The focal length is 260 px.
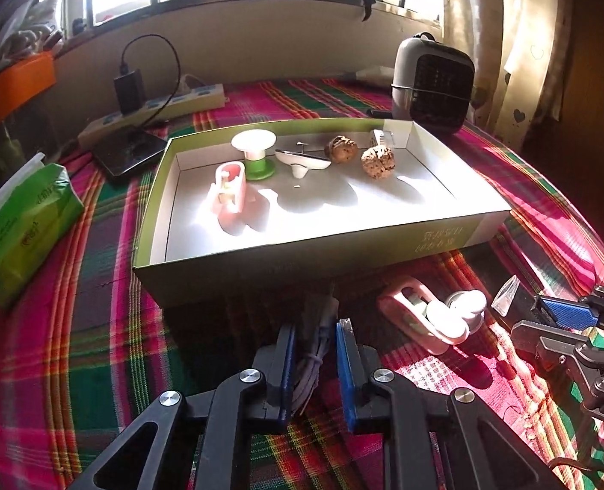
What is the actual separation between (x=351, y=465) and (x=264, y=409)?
0.059m

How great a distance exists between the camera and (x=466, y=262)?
0.162m

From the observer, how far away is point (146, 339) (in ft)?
0.391

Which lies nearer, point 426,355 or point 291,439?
point 291,439

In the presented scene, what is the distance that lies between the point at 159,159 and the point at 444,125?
1.174ft

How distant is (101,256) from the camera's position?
6.14 inches

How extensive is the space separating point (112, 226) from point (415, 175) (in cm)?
27.4

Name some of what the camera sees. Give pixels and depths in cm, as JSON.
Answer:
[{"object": "box", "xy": [315, 262], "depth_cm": 13.4}, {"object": "table", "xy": [102, 335], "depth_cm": 11.7}]

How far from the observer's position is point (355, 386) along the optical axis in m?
0.072

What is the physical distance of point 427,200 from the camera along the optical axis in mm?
205

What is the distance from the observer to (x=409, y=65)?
24.6 centimetres

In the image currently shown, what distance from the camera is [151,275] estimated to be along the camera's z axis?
0.108m

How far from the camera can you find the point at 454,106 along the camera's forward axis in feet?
0.912

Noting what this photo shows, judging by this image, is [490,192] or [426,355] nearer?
[426,355]

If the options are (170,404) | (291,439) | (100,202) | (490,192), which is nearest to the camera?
(170,404)

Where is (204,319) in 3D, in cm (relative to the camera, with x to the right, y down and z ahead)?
(-5.2, 3.9, 13.0)

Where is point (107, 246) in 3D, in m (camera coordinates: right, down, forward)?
(-0.150, -0.001, 0.163)

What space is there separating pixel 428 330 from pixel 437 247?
0.213 ft
